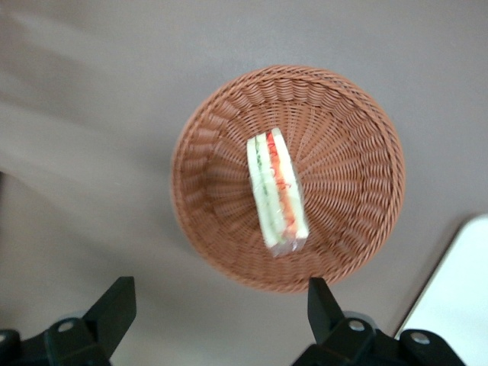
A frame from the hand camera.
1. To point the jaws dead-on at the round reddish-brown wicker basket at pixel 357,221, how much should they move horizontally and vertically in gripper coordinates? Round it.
Shift 17 centimeters to the right and 4 centimeters down.
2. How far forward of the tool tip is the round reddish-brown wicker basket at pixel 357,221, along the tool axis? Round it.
24 centimeters more.
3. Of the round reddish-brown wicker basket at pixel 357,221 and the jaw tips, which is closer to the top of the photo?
The round reddish-brown wicker basket at pixel 357,221 is nearer the top of the photo than the jaw tips.
